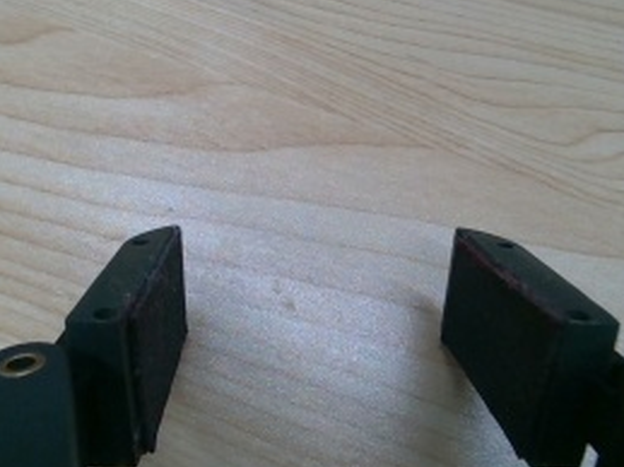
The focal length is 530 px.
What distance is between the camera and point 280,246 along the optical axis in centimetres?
11.9

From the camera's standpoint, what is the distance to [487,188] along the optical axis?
13.1cm

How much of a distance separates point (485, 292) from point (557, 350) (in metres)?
0.017

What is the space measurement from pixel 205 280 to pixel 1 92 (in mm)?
82

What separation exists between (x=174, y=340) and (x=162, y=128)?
64 millimetres

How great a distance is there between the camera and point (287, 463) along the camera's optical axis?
0.095 meters

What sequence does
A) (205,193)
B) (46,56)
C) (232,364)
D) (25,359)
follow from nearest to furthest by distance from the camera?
(25,359)
(232,364)
(205,193)
(46,56)

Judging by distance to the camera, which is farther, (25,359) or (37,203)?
(37,203)

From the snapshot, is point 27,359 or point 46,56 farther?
point 46,56

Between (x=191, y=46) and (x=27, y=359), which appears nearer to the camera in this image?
(x=27, y=359)

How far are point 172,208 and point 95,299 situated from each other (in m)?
0.056

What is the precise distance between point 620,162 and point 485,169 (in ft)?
0.116

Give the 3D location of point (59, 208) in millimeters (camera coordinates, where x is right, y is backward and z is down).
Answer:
(-60, -119, -6)

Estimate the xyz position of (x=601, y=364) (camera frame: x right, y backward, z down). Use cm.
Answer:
(3.8, -7.0, 1.7)

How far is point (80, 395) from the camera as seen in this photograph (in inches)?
2.55

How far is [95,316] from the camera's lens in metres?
0.064

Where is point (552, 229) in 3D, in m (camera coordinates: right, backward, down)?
(0.056, -0.126, -0.001)

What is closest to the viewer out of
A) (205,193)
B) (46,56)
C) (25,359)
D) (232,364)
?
(25,359)

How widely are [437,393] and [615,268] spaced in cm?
5.3

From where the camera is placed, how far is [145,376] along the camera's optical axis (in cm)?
6.9

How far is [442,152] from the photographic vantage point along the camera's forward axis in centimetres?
13.6

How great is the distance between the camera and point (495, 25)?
0.164 metres

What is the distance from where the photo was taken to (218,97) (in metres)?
0.141
